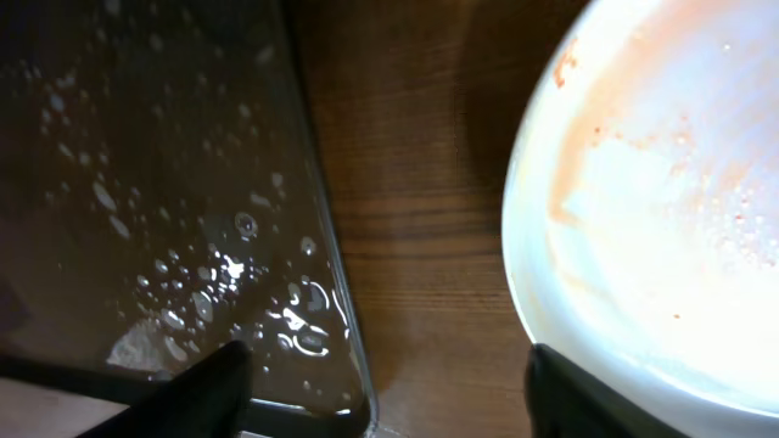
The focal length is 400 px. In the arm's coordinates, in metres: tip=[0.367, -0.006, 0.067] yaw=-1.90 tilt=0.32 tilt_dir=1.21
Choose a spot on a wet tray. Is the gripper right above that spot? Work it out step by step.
Wet tray: pixel (168, 248)
Where the gripper would land: (445, 231)
Offset right in the picture ≈ -0.152 m
Offset up in the picture ≈ -0.033 m
Picture right, in the arm's axes = (cos(yaw), sin(yaw)) = (cos(-1.90), sin(-1.90)) = (-0.323, -0.946)
Picture up, in the arm's axes = (-sin(yaw), cos(yaw)) = (0.946, -0.323)
Move = offset right × picture right + offset up × picture up = -0.152 × (-0.323, -0.946) + (-0.033) × (0.946, -0.323) = (0.018, 0.154) m
Target = tip + move = (0.367, -0.006) + (0.018, 0.154) = (0.385, 0.148) m
Distance to move = √(0.018² + 0.154²) = 0.155 m
Lined up (within 0.02 m)? 0.155 ≥ 0.02, so no
